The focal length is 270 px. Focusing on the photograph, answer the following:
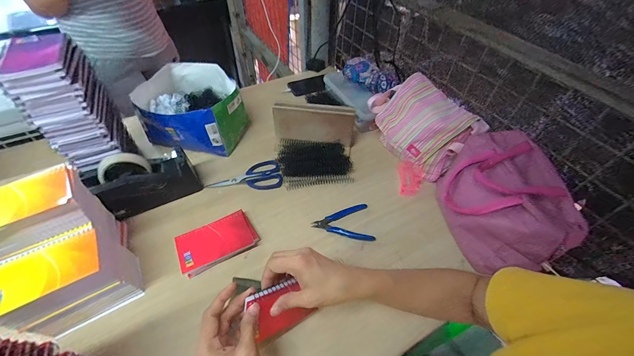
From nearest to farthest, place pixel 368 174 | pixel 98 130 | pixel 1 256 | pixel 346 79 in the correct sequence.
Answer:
pixel 1 256 < pixel 98 130 < pixel 368 174 < pixel 346 79

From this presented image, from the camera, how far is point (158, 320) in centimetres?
45.6

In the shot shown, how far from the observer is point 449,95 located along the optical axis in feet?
2.24

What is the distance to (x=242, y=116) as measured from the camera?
732 mm

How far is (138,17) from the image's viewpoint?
1075mm

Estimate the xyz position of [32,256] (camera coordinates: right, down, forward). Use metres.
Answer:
(-0.414, 0.115, 0.396)

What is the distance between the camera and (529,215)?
1.395 ft

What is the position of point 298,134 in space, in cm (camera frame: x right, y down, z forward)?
(-4.8, -11.4, 71.7)

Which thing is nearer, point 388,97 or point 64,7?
point 388,97

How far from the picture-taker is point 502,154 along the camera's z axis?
523 mm

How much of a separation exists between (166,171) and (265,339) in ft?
1.28

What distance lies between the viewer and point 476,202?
0.50 m

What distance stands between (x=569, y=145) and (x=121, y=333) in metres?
0.88

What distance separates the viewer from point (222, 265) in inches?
20.42

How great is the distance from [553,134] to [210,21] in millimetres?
2378

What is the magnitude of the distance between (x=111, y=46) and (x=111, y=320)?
111.3 cm

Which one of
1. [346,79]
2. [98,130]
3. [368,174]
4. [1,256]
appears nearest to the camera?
[1,256]

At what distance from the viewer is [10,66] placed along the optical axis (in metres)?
0.45

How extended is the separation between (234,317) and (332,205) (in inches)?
13.12

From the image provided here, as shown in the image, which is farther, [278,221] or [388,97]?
[388,97]

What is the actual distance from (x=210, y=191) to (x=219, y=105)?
7.85 inches

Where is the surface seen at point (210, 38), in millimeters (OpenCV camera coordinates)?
(-895, -1170, 2277)

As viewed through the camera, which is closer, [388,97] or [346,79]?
[388,97]
